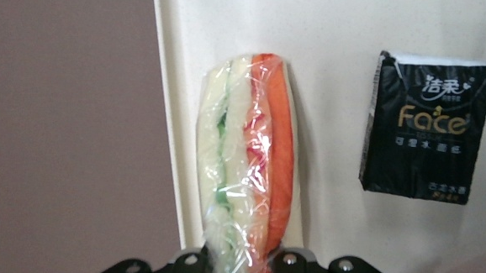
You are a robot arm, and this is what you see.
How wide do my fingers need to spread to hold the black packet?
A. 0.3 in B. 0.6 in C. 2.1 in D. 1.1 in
C
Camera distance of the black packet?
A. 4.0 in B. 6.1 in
B
